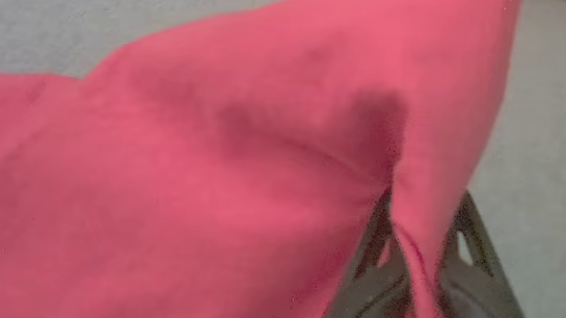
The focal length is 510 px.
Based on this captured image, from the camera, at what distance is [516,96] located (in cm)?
27.2

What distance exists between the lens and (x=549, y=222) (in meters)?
0.216

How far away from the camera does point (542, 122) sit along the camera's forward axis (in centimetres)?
25.9

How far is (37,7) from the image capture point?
0.991 ft

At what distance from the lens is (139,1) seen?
31.1 cm

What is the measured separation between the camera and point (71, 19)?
0.968 ft

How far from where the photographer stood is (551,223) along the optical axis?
8.48 inches
